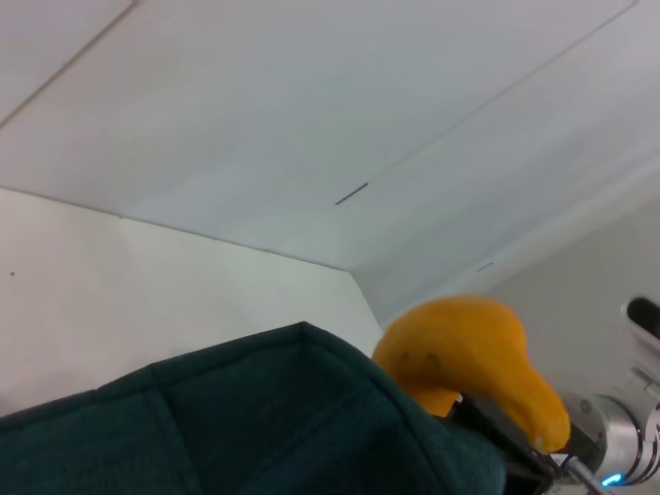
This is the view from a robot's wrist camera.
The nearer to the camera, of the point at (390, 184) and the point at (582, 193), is the point at (390, 184).
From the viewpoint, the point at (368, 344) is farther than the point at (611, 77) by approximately 17.9 cm.
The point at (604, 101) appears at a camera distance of 72.4 cm.
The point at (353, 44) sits 43.5 cm from the camera.
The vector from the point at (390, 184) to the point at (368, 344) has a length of 25.6 cm.
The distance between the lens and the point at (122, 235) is 51.0 cm.
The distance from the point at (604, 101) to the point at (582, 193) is 35.2 cm.
